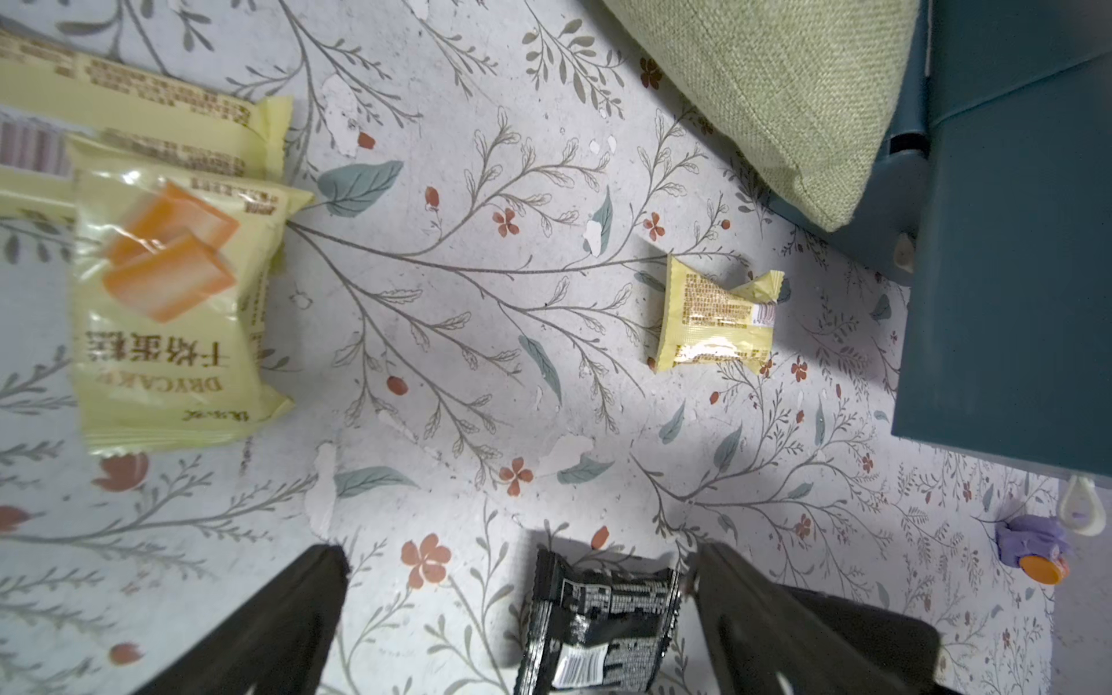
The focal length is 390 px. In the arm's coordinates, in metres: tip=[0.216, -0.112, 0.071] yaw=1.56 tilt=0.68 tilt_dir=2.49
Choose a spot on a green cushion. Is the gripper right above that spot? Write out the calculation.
Green cushion: at (789, 70)
Where the gripper would land: (458, 489)
Offset right in the picture ≈ 0.110 m
Offset up in the picture ≈ 0.150 m
Picture right, in the arm's axes = (cos(yaw), sin(yaw)) = (cos(1.56), sin(1.56)) = (0.011, 1.000)
Picture up, in the arm's axes = (-sin(yaw), cos(yaw)) = (-1.000, 0.011)
Move = offset right × picture right + offset up × picture up = 0.110 × (0.011, 1.000) + 0.150 × (-1.000, 0.011) = (-0.149, 0.112) m
Target = tip + move = (0.216, -0.112) + (-0.149, 0.112) = (0.067, 0.000) m
Distance to move = √((-0.149)² + 0.112²) = 0.186 m
Lined up (within 0.02 m)? 0.186 ≥ 0.02, so no
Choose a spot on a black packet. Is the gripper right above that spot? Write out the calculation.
Black packet: at (600, 614)
Where the gripper would land: (458, 489)
Offset right in the picture ≈ 0.058 m
Offset up in the picture ≈ -0.051 m
Picture right, in the arm's axes = (cos(yaw), sin(yaw)) = (cos(1.56), sin(1.56)) = (0.011, 1.000)
Picture up, in the arm's axes = (-sin(yaw), cos(yaw)) = (-1.000, 0.011)
Move = offset right × picture right + offset up × picture up = 0.058 × (0.011, 1.000) + (-0.051) × (-1.000, 0.011) = (0.052, 0.057) m
Target = tip + move = (0.216, -0.112) + (0.052, 0.057) = (0.268, -0.055) m
Distance to move = √(0.052² + 0.057²) = 0.077 m
Lined up (within 0.02 m)? 0.077 ≥ 0.02, so no
